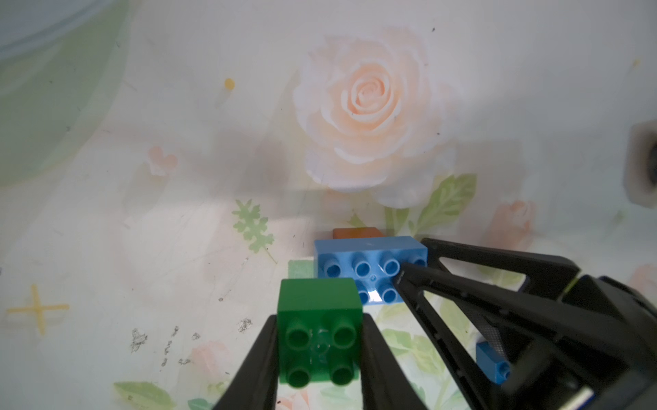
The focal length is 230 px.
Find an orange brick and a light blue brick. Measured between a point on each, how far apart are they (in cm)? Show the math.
Orange brick: at (340, 232), depth ≈ 16.5 cm
Light blue brick: at (368, 259), depth ≈ 13.5 cm
Gap across the image ≈ 1.7 cm
Depth gap = 16.5 − 13.5 = 3.0 cm
Distance = √(gap across the image² + depth gap²) = √(1.7² + 3.0²) = 3.4 cm
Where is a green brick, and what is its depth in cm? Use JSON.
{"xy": [320, 306], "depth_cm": 8.5}
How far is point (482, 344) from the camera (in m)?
0.20
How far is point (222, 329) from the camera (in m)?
0.17
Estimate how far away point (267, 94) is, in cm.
14.7
